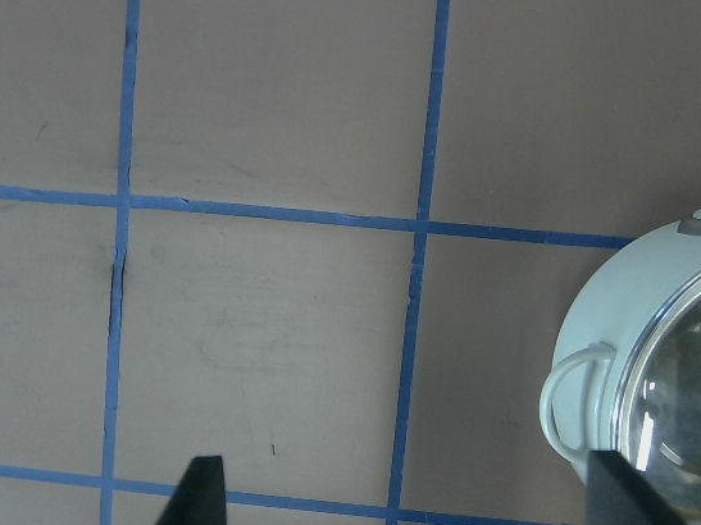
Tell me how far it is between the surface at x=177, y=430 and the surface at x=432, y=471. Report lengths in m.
0.213 m
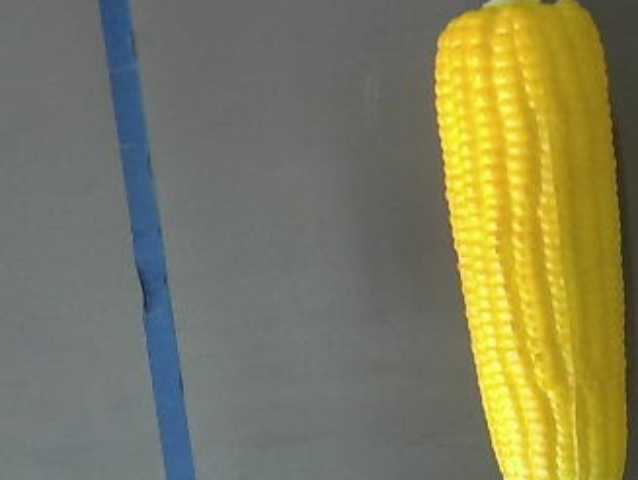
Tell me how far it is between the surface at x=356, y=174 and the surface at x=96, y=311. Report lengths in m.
0.100 m
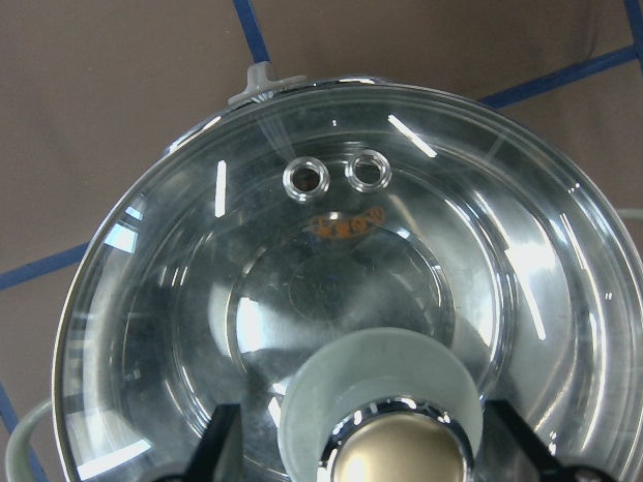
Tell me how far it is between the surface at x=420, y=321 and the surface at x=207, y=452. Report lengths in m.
0.189 m
